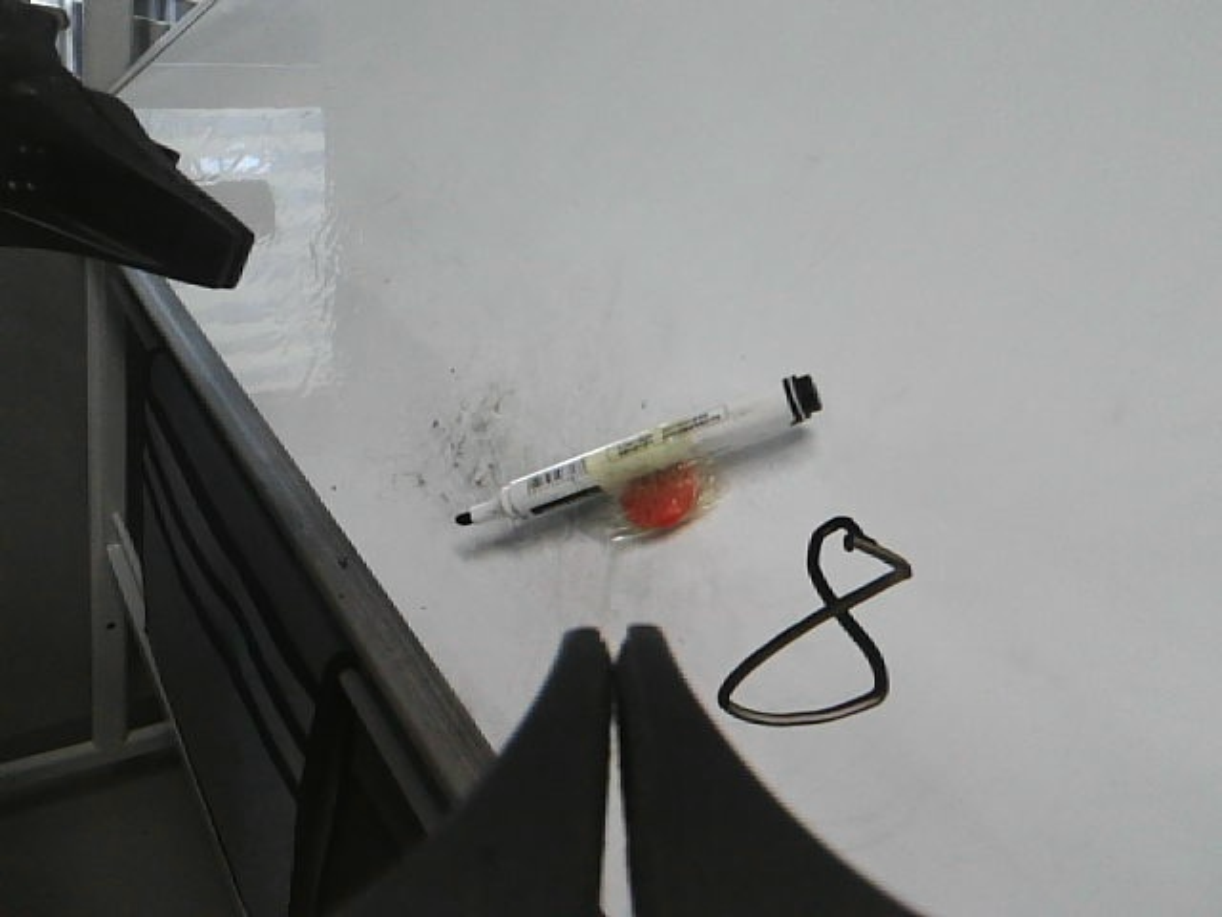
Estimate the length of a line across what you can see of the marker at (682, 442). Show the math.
Actual size ≈ 13.5 cm
Endpoints: (463, 525), (815, 393)
Apparent size = √((815 − 463)² + (525 − 393)²) = 376 px
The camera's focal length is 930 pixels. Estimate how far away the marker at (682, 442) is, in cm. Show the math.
Distance from the camera = focal length × actual size / apparent size = 930 × 13.5 / 376 = 33.4 cm
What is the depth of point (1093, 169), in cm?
30.7
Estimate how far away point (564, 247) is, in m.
0.42
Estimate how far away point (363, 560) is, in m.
0.38
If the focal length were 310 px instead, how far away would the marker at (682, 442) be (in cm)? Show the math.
Distance from the camera = focal length × actual size / apparent size = 310 × 13.5 / 376 = 11.1 cm
